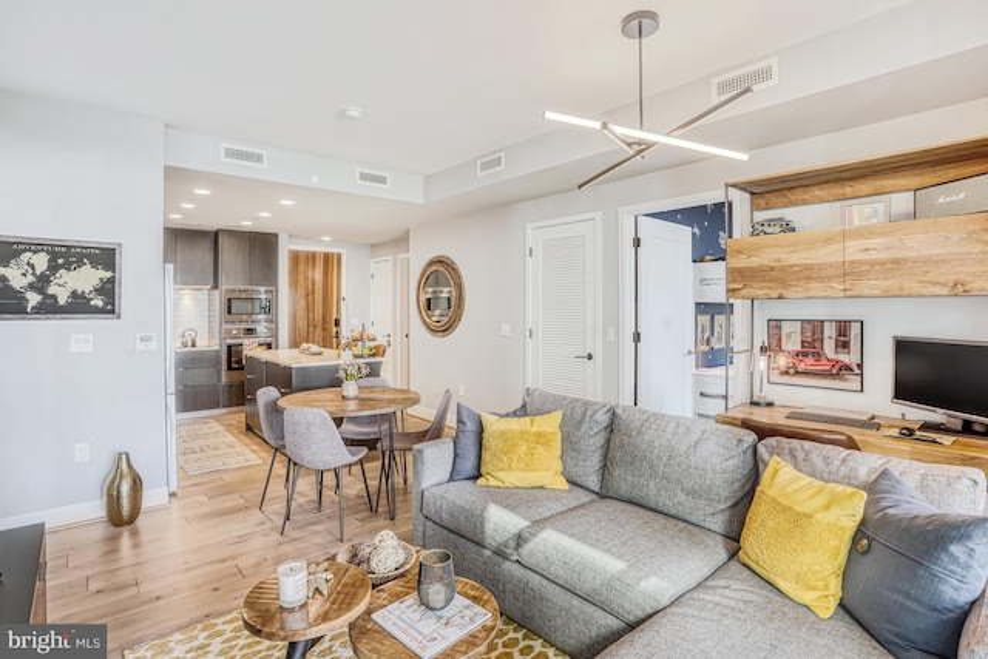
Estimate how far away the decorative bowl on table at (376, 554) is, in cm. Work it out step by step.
Endpoints: (335, 558), (416, 551)
Actual span ≈ 30.5 cm
Span in pixels = √((416 - 335)² + (558 - 551)²) = 81 px
Focal length ≈ 520 px
Depth = focal length × actual span / span in pixels = 520 × 30.5 / 81 = 195.8 cm
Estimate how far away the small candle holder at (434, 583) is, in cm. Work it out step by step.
Endpoints: (436, 548), (436, 611)
Actual span ≈ 19.5 cm
Span in pixels = 611 - 548 = 63 px
Depth = focal length × actual span / span in pixels = 520 × 19.5 / 63 = 161.0 cm
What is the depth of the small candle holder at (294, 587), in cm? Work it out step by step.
Endpoints: (291, 560), (295, 608)
Actual span ≈ 14.6 cm
Span in pixels = √((295 - 291)² + (608 - 560)²) = 48 px
Depth = focal length × actual span / span in pixels = 520 × 14.6 / 48 = 158.2 cm
